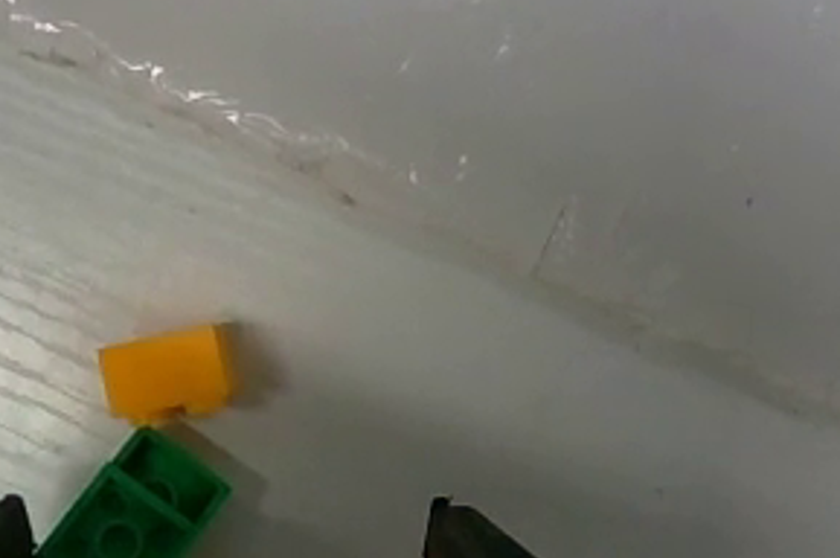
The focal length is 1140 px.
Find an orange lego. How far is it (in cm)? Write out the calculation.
Pixel: (181, 373)
Edge pixels: (106, 385), (229, 366)
Span in the image = sqrt((229 - 106)**2 + (385 - 366)**2) = 124 px
Physical span ~ 1.7 cm
Depth = focal length * physical span / span in the image = 1140 * 1.7 / 124 = 15.6 cm
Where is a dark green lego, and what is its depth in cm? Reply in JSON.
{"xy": [155, 498], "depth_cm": 15.3}
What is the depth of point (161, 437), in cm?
15.6
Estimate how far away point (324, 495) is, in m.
0.17
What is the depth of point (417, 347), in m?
0.16
